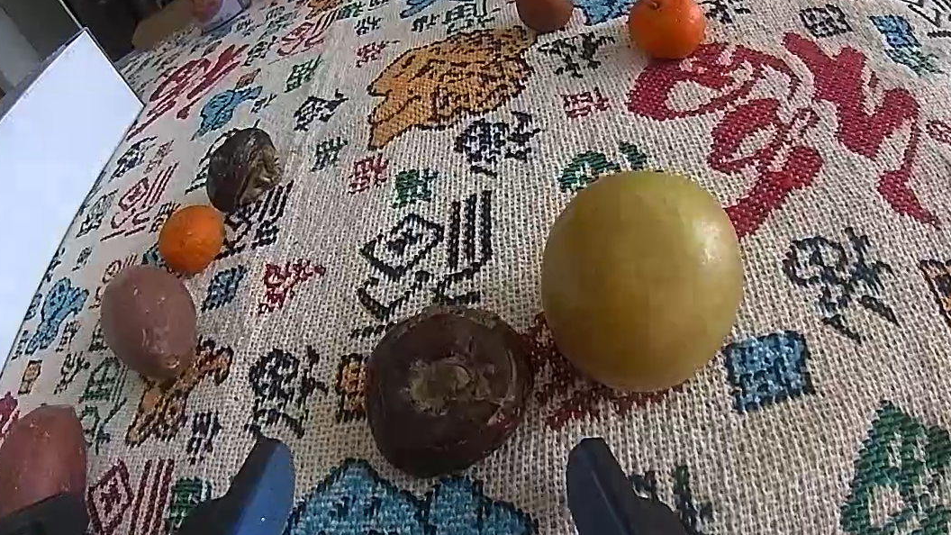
(1) Suppose a robot labels objects in order along a horizontal pass, and the dark brown fruit near 451,379 gets an earlier label than the yellow-green fruit near 641,290. Did it start at the right or left?
Options: left | right
Solution: left
(2) After turning the printed photo 180 degrees, which side of the yellow-green fruit near 641,290 is the dark brown fruit near 451,379 on, right or left?
Options: left | right
Solution: right
(3) Reading the image line by line, starting at the top like a page of text, which of the yellow-green fruit near 641,290 or the dark brown fruit near 451,379 comes earlier?
Options: the dark brown fruit | the yellow-green fruit
Solution: the yellow-green fruit
